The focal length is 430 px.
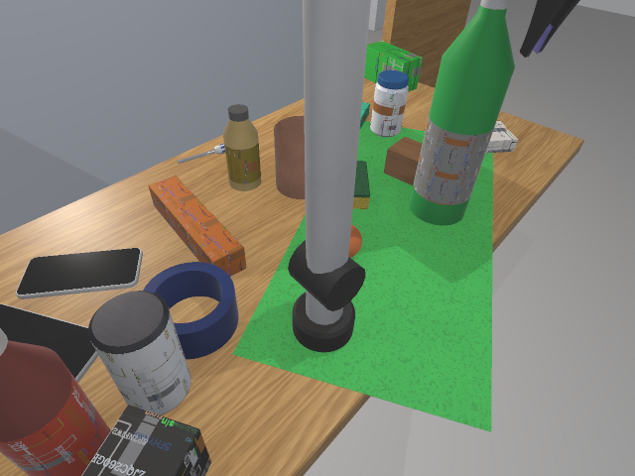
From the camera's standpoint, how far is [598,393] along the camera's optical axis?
1.135m

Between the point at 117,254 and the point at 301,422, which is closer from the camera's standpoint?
the point at 301,422

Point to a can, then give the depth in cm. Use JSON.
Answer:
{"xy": [141, 350], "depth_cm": 35.2}

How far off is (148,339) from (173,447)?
87mm

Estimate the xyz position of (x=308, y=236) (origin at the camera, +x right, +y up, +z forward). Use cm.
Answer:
(-0.9, 0.1, 39.6)

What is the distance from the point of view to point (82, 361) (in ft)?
1.510

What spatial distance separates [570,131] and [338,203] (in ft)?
7.550

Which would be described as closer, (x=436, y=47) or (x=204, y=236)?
(x=204, y=236)

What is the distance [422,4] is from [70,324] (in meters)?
1.655

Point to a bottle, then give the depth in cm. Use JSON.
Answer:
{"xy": [462, 115], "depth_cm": 53.6}

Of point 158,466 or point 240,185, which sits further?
point 240,185

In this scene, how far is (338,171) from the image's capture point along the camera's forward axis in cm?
33.2

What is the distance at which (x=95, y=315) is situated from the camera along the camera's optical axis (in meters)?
0.367

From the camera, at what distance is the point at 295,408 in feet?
1.438

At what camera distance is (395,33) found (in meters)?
1.586

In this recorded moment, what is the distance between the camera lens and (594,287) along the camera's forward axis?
55.62 inches

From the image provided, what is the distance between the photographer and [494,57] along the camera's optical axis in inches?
19.43

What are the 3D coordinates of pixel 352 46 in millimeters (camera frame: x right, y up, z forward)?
(22, 121, 269)

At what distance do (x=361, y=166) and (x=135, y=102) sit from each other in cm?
45.8
